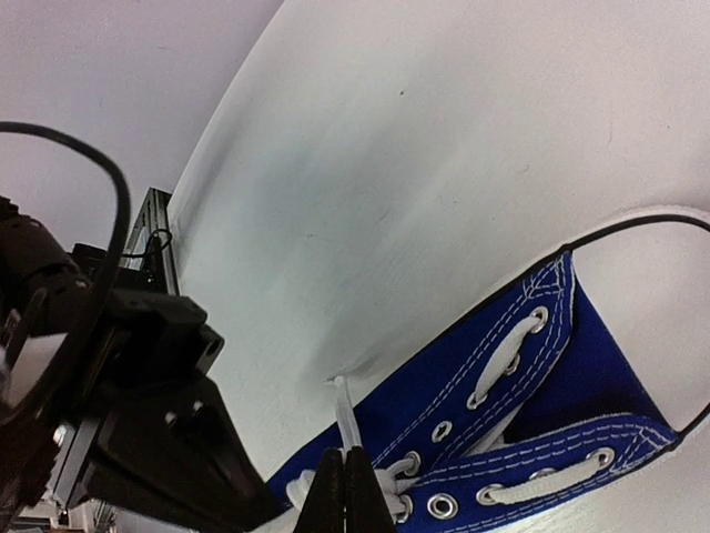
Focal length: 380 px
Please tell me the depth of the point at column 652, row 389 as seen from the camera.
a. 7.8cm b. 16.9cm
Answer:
a. 7.8cm
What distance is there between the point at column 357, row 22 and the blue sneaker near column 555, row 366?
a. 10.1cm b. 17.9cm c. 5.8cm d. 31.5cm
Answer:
d. 31.5cm
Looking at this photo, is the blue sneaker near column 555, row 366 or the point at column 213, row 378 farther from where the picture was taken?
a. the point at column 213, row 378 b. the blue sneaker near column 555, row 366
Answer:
a. the point at column 213, row 378
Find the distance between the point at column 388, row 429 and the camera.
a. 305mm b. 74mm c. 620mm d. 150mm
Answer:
d. 150mm
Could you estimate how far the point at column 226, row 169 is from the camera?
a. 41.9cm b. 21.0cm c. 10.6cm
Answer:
a. 41.9cm
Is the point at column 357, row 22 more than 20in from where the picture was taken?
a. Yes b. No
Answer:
b. No
